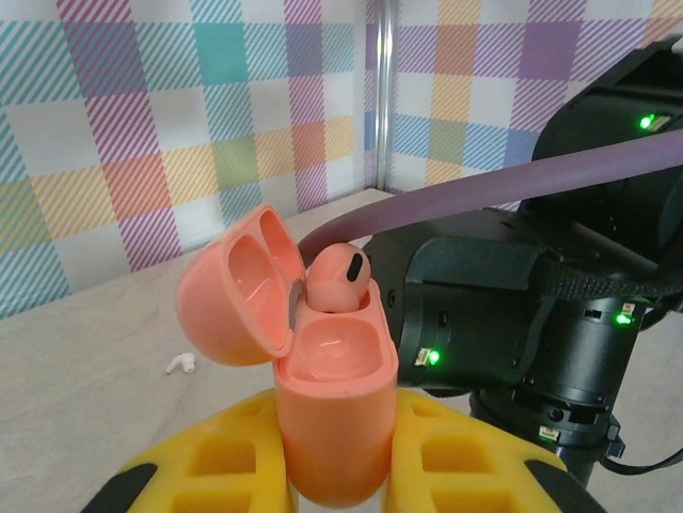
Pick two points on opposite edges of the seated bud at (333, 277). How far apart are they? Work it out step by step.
Actual size ≈ 1.5 cm
Endpoints: (306, 277), (370, 277)
Size in the image = 370 - 306 = 64 px
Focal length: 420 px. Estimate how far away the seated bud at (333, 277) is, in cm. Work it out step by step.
Depth = focal length × actual size / size in the image = 420 × 1.5 / 64 = 9.8 cm
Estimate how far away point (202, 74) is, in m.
0.654
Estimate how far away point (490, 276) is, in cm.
14.3
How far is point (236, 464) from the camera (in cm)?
6.9
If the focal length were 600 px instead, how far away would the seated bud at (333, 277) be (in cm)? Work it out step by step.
Depth = focal length × actual size / size in the image = 600 × 1.5 / 64 = 14.1 cm
